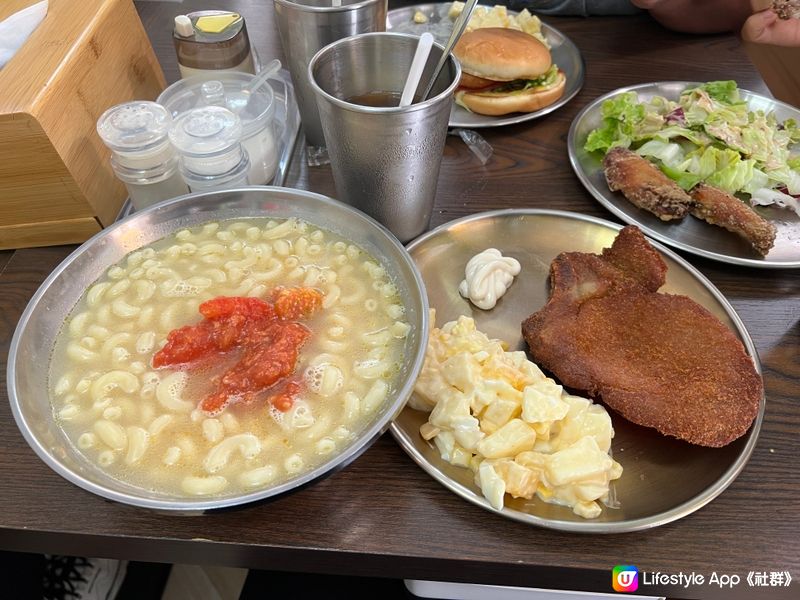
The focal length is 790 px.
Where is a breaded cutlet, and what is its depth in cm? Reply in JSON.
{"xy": [644, 346], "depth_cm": 43.8}
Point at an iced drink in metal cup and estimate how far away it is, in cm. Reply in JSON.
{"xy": [384, 129], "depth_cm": 43.4}
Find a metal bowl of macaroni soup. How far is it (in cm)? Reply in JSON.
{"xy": [232, 373], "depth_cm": 40.0}
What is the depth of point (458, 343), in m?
0.424
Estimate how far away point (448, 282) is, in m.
0.481
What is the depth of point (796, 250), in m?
0.499
